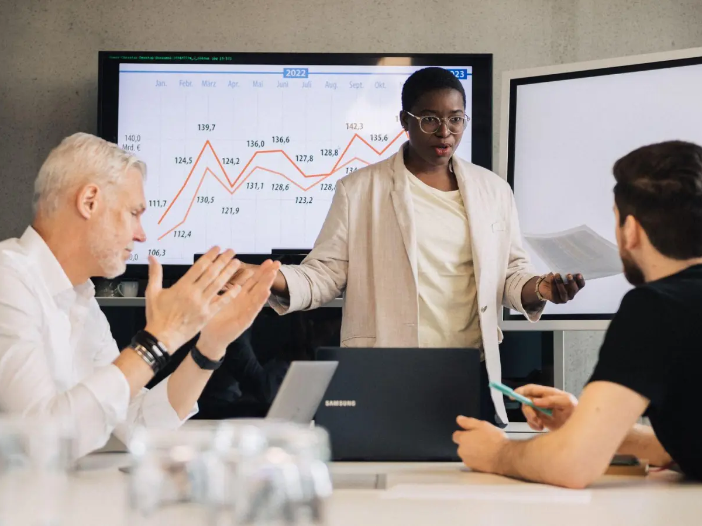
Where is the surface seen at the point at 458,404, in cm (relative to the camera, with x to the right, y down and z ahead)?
(20, 27, 164)

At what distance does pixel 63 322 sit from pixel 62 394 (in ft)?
0.89

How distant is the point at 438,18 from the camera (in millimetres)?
3799

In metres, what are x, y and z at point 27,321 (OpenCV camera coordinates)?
(-0.58, 0.11, 1.60)

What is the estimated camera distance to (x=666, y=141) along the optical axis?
5.06ft

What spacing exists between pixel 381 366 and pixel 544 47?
2.58 meters

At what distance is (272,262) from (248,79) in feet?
5.93

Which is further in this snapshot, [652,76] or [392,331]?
[652,76]

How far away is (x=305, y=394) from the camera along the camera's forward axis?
4.76 feet

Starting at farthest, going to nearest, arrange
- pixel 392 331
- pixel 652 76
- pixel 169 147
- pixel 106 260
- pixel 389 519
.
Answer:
pixel 169 147, pixel 652 76, pixel 392 331, pixel 106 260, pixel 389 519

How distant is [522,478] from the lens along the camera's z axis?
145 centimetres

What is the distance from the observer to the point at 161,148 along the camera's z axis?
3551 millimetres

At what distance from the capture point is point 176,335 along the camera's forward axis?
1672 mm

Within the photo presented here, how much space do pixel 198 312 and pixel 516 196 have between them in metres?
1.76

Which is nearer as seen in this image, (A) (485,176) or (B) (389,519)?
(B) (389,519)

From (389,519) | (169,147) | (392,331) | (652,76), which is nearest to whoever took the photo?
(389,519)

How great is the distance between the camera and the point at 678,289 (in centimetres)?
140

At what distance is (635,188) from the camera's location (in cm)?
153

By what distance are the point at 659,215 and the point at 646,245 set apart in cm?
6

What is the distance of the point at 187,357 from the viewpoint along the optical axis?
1926mm

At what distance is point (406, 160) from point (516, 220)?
0.39 metres

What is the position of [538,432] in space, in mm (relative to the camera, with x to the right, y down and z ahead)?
(463, 420, 2135)

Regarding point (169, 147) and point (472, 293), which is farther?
point (169, 147)
